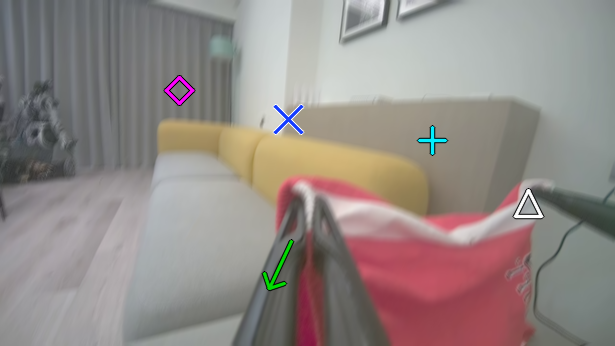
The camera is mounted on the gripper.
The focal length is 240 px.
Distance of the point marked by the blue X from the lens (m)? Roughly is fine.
1.9 m.

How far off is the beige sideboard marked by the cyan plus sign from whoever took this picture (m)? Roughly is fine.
0.8 m.

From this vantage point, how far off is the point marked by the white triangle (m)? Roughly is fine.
0.2 m.

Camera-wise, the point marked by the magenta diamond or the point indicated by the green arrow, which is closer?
The point indicated by the green arrow.

